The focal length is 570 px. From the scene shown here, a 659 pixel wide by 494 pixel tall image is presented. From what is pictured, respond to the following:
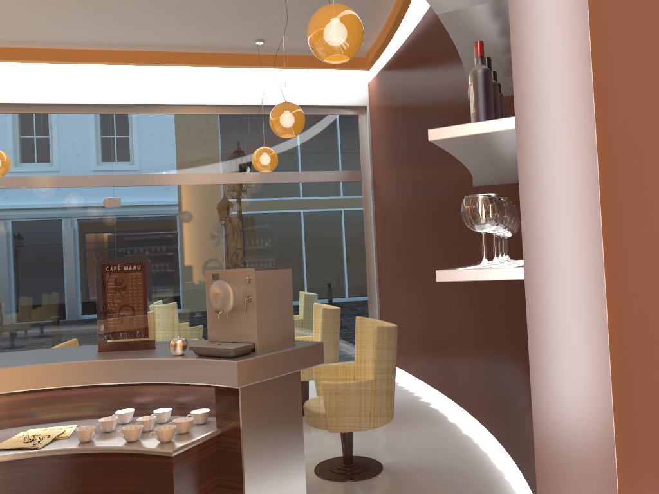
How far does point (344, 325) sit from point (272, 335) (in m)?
5.33

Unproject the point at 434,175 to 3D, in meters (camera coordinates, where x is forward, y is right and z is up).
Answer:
(5.48, 1.01, 0.69)

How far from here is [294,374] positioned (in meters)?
2.48

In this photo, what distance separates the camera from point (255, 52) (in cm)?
687

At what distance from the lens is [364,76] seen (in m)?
7.59

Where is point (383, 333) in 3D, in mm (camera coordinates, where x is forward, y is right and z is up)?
(3684, 347, -559)

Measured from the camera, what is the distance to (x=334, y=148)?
764 centimetres

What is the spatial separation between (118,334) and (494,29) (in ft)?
6.55

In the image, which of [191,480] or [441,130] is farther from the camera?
[191,480]

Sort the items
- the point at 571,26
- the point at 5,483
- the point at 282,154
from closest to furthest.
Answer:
the point at 571,26, the point at 5,483, the point at 282,154

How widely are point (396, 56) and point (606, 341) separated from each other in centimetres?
557

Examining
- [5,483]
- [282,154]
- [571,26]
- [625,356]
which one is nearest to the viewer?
[571,26]

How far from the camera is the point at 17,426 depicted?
7.87ft

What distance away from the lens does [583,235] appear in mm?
1517

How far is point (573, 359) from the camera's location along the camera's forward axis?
1.53m

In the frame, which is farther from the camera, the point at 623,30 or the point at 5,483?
the point at 5,483

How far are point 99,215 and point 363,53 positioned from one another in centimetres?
383

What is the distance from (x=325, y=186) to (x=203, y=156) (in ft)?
5.34

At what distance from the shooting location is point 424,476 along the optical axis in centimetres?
376

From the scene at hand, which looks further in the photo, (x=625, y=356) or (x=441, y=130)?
(x=625, y=356)

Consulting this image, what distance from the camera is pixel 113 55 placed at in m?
6.58

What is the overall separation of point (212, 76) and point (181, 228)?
6.42 feet

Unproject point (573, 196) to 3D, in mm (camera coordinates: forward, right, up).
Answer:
(1528, 652, 135)
